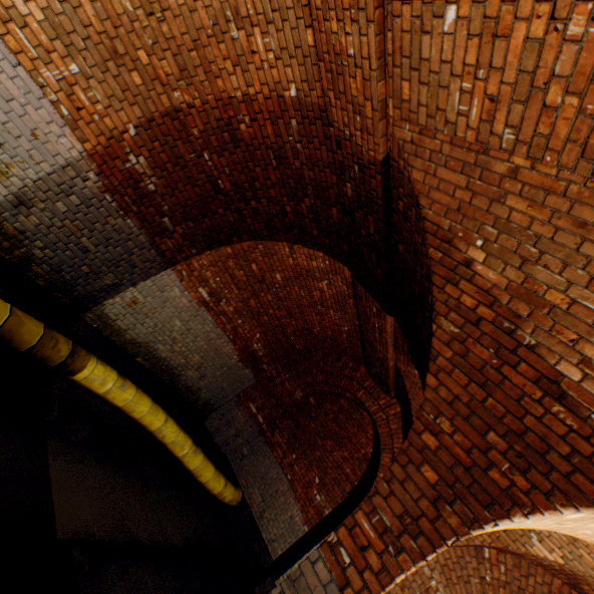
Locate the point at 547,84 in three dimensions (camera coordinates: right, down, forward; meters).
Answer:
(1.39, -1.18, 1.75)

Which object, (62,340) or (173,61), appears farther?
(62,340)

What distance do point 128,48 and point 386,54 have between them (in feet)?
9.59

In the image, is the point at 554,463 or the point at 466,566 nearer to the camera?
the point at 554,463

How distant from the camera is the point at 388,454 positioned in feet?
23.8

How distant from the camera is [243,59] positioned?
3.56 metres

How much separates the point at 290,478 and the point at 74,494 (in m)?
5.18

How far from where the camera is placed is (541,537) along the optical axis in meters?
4.74

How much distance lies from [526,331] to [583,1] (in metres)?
1.89

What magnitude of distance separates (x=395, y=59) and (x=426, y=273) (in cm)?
182

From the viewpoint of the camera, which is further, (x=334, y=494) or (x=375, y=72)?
(x=334, y=494)

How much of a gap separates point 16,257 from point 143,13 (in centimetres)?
340

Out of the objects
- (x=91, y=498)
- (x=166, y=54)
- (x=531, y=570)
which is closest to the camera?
(x=166, y=54)

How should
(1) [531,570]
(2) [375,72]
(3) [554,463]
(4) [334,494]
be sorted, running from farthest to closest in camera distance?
1. (4) [334,494]
2. (1) [531,570]
3. (2) [375,72]
4. (3) [554,463]

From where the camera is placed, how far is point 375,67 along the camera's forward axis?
252 cm

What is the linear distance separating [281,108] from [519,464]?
4203mm

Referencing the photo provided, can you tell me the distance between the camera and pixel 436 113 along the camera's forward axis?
2430 millimetres

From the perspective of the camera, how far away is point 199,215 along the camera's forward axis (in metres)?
5.19

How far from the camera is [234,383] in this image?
861 cm

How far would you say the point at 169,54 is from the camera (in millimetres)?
3614

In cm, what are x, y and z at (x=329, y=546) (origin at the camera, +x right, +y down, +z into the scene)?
(26, 197, 259)

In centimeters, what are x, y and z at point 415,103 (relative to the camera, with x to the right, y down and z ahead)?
(95, -155, 254)

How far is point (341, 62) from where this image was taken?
9.16 ft
